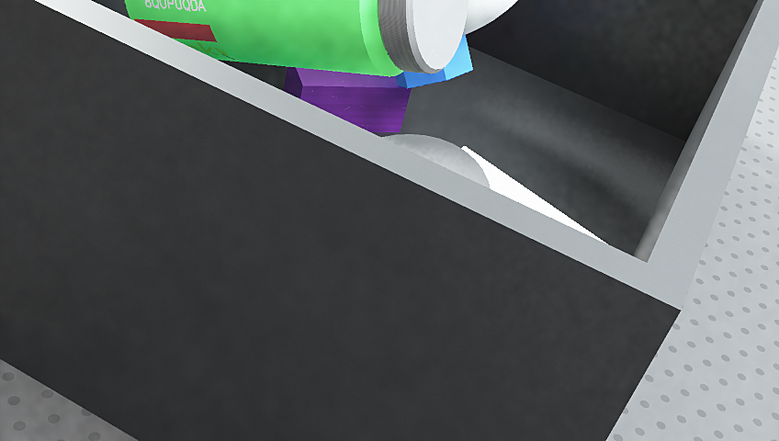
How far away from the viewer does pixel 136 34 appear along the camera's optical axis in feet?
0.904

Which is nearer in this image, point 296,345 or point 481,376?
point 481,376

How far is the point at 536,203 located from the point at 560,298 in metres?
0.172

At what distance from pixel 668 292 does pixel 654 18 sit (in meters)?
0.400

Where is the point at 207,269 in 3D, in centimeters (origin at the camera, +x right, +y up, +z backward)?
(-5.7, -1.5, -30.4)

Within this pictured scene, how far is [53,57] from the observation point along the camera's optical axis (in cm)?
28.6

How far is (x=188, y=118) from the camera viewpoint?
0.901 ft

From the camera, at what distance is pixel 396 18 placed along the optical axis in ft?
1.190

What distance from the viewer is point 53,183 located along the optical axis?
31.6cm

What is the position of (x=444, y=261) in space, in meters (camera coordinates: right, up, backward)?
(0.015, -0.011, -0.259)

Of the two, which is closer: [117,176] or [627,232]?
[117,176]

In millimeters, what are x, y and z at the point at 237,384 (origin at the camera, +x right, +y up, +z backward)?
(-51, -55, -327)

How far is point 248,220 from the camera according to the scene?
0.285 meters

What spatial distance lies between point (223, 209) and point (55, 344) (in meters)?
0.120

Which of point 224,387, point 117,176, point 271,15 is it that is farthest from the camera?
point 271,15

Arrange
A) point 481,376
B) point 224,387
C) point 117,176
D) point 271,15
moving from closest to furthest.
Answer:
1. point 481,376
2. point 117,176
3. point 224,387
4. point 271,15

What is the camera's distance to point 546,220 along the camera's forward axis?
0.250 meters

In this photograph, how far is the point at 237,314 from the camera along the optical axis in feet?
1.013

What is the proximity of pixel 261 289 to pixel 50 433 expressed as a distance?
129 mm

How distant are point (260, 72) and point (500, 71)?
0.166 m

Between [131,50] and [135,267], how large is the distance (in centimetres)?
8.1

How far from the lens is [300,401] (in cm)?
31.7
